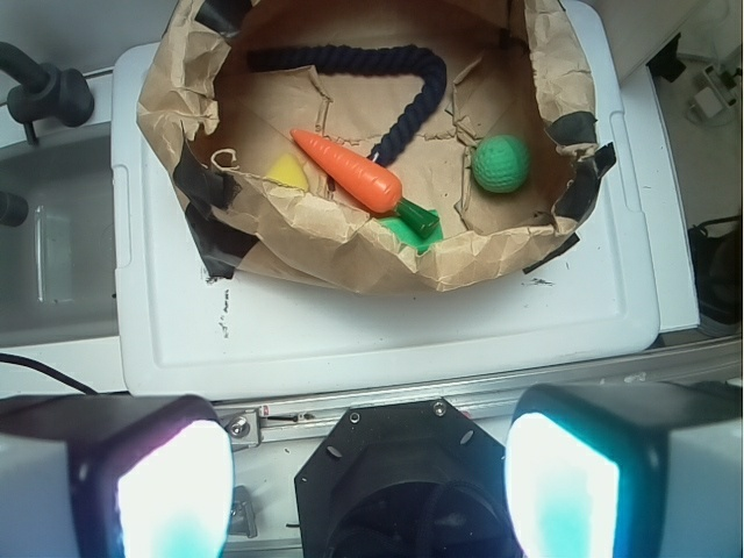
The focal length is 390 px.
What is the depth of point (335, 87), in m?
0.30
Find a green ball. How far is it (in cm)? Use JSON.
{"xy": [501, 164], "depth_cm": 26.1}
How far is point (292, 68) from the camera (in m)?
0.29
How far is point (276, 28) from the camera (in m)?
0.29
